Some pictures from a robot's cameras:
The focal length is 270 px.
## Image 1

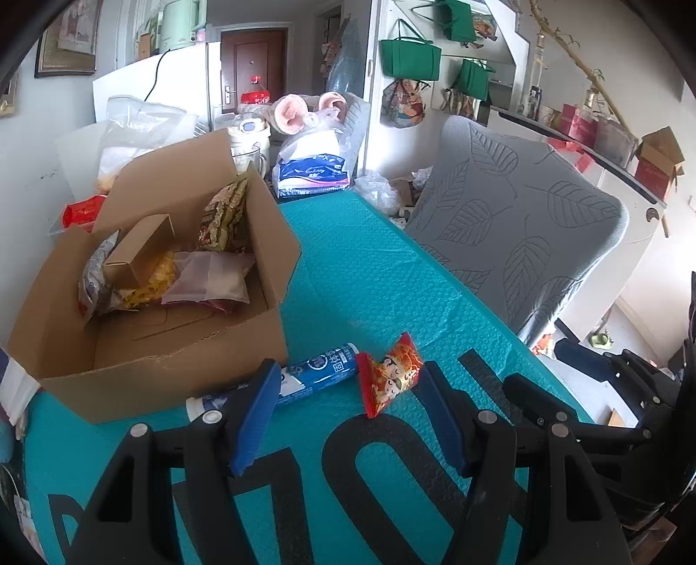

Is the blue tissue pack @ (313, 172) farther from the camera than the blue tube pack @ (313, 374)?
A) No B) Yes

B)

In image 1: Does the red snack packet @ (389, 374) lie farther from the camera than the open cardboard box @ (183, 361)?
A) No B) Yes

B)

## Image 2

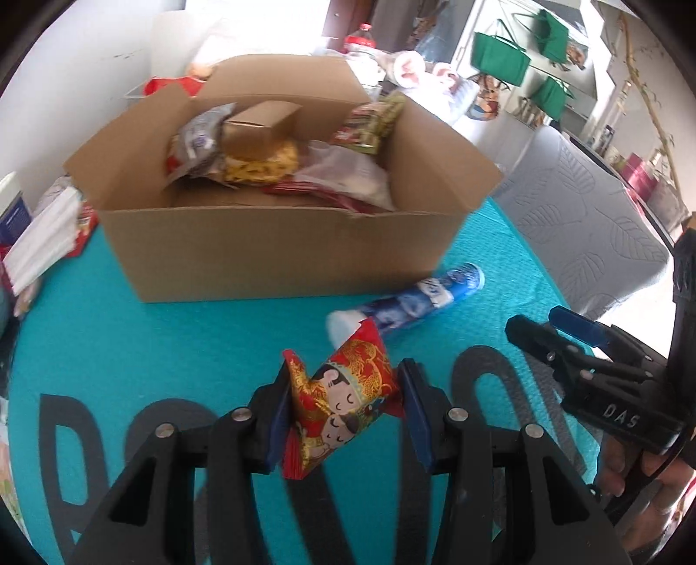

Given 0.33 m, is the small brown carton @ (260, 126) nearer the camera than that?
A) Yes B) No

A)

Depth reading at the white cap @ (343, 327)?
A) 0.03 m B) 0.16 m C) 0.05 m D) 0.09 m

B)

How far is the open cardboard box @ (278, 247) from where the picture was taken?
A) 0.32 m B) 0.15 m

B)

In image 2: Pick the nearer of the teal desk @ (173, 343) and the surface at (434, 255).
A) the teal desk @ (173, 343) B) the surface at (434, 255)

A)

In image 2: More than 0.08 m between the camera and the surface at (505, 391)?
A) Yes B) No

A)

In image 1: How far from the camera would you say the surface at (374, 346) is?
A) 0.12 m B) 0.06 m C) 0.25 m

C)

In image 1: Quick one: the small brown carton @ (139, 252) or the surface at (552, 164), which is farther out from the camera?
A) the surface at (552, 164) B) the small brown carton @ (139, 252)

A)

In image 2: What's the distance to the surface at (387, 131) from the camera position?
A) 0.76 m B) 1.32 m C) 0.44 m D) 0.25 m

D)

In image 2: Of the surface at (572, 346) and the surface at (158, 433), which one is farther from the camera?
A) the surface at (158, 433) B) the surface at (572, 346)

B)

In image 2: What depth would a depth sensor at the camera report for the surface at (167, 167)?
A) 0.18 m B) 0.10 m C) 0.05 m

A)

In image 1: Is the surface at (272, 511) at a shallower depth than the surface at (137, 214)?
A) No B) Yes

B)

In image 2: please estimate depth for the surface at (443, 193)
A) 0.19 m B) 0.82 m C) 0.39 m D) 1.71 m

A)

